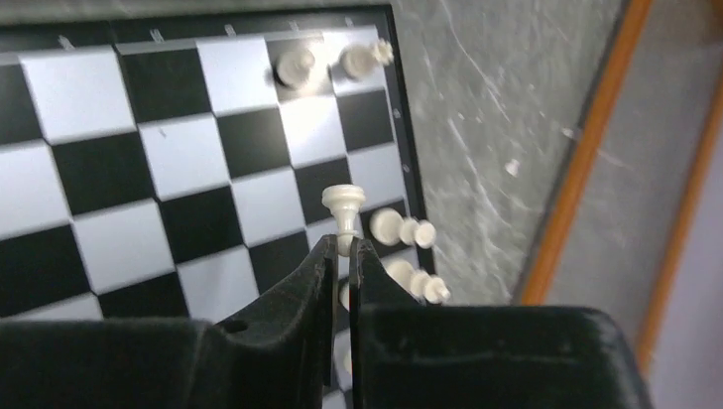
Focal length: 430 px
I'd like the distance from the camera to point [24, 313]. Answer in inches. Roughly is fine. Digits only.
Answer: 7
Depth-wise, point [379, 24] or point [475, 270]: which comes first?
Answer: point [379, 24]
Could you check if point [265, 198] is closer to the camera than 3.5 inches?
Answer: no
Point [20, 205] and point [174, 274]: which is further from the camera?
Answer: point [174, 274]
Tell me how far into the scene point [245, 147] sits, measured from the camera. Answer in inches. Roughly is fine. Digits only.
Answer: 8
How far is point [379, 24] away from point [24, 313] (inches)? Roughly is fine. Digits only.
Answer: 8
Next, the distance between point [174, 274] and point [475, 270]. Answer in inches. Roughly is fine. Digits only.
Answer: 8
